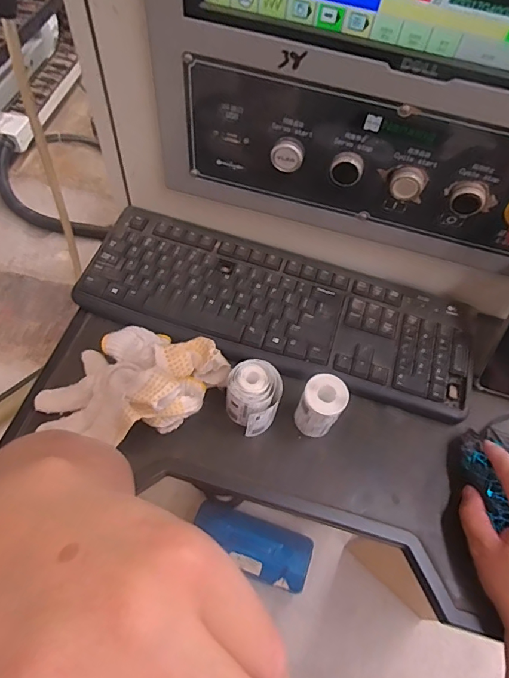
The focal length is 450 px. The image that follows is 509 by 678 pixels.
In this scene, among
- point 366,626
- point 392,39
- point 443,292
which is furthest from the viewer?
point 366,626

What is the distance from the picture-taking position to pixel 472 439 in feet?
1.47

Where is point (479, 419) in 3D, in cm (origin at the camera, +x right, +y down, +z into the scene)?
(23.6, 8.4, 47.3)

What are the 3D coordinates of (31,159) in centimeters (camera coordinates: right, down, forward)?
(-104.6, -84.4, 212.2)

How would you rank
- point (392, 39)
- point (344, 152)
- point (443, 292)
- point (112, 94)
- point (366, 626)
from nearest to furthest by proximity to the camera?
1. point (392, 39)
2. point (344, 152)
3. point (112, 94)
4. point (443, 292)
5. point (366, 626)

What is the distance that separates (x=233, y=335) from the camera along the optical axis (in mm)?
486

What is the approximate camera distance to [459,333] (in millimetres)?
505

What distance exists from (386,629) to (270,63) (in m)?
1.49

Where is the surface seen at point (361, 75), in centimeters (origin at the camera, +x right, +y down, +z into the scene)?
(8.1, -20.0, 34.3)

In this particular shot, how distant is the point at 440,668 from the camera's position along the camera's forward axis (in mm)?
1252

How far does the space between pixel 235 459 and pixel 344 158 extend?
29.9 cm

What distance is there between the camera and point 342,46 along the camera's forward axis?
0.34 m

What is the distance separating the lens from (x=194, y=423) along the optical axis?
17.68 inches

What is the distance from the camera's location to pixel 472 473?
1.390 ft

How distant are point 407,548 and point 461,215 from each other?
310 millimetres

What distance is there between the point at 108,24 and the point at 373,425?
44.6cm

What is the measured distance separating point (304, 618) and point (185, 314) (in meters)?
1.21

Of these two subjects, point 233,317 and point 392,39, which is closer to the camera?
point 392,39

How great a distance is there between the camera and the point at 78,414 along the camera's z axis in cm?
43.7

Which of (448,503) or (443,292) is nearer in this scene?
(448,503)

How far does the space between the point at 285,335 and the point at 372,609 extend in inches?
48.31

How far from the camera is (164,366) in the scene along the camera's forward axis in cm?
42.7

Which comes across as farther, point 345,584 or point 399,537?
point 345,584
